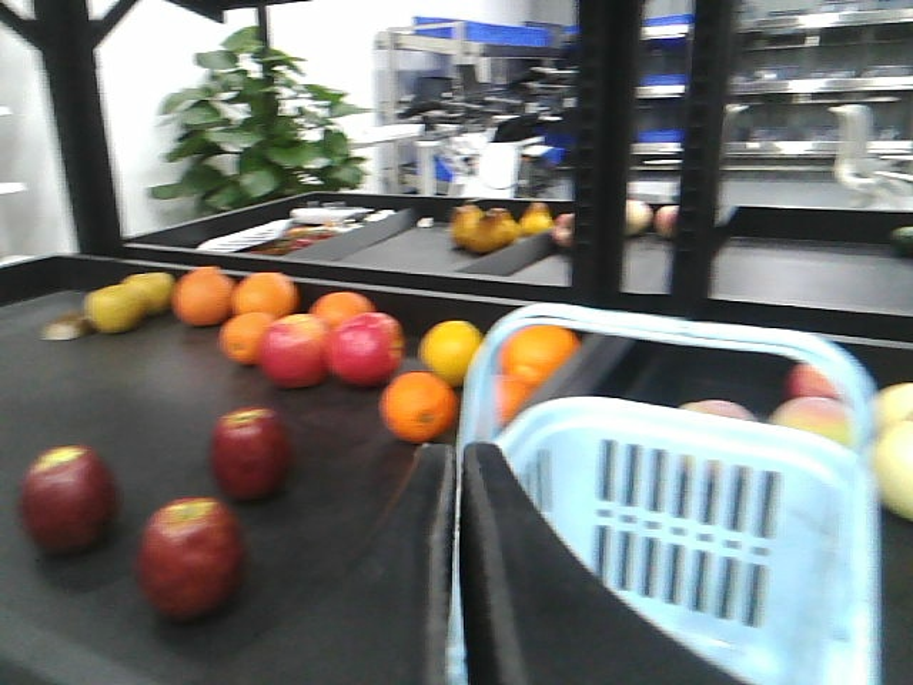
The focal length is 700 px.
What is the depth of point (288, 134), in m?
2.804
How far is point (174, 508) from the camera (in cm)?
50.2
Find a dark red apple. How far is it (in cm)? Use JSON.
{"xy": [67, 495], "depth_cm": 56.1}
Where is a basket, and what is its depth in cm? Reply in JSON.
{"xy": [733, 528], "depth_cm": 44.9}
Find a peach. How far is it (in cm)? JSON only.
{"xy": [816, 414], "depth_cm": 64.7}
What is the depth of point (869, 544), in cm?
30.4
